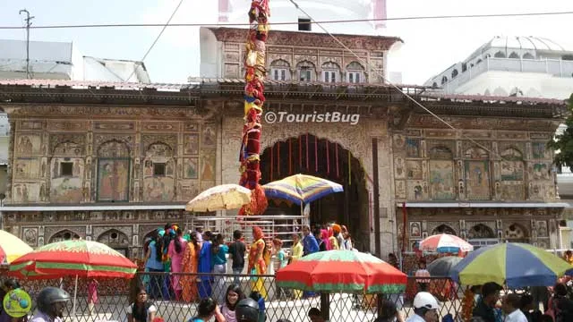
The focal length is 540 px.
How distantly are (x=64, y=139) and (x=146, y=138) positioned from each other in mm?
3006

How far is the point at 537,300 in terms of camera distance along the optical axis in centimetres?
927

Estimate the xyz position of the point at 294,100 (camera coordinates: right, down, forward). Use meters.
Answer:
(0.29, -2.31, 20.50)

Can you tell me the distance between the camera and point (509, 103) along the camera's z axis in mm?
21891

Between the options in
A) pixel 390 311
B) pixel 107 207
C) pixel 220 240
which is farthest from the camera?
pixel 107 207

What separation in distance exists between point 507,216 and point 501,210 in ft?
1.12

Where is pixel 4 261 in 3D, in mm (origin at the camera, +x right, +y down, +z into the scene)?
(-4290, 1530, 8141)

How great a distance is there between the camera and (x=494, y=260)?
6867 mm

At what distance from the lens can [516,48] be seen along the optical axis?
109 feet

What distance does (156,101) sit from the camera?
804 inches

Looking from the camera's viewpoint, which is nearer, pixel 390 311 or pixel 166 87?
pixel 390 311

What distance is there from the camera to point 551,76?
31609mm

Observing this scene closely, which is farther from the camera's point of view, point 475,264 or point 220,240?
point 220,240

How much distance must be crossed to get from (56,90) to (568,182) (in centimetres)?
2413

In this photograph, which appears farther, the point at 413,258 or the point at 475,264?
the point at 413,258

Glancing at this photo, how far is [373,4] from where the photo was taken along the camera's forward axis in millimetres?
24109

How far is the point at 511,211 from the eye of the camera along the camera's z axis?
876 inches

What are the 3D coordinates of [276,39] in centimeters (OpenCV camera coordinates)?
(-42, -497, 2195)

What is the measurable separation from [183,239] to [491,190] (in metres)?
15.3

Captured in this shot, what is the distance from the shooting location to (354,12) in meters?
24.2

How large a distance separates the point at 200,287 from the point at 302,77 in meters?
13.2

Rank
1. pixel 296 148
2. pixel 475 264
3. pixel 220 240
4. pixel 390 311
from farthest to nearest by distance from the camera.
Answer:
pixel 296 148
pixel 220 240
pixel 475 264
pixel 390 311

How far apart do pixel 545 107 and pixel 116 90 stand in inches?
676
